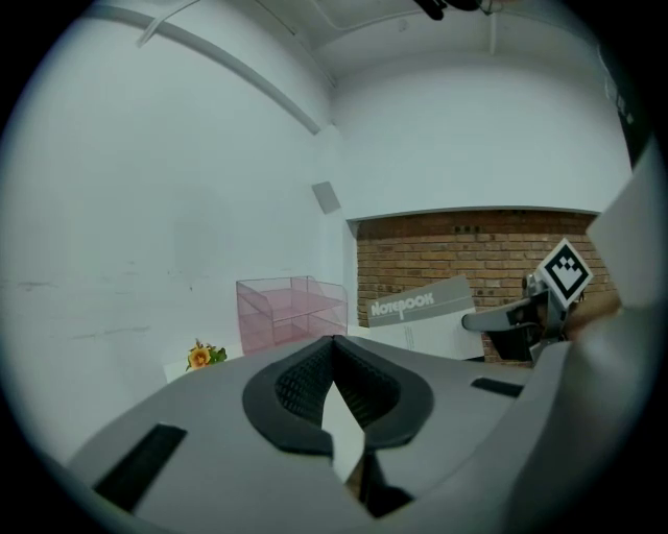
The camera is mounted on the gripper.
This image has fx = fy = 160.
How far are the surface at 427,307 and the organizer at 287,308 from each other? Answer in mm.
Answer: It comes to 553 millimetres.
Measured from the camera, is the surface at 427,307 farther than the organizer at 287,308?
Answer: No.
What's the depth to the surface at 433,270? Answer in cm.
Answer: Its depth is about 92.7 centimetres.
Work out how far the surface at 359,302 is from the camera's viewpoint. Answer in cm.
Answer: Approximately 120.2 centimetres.
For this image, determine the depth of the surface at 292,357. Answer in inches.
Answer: That's 3.0 inches.
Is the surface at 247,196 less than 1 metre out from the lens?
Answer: Yes.
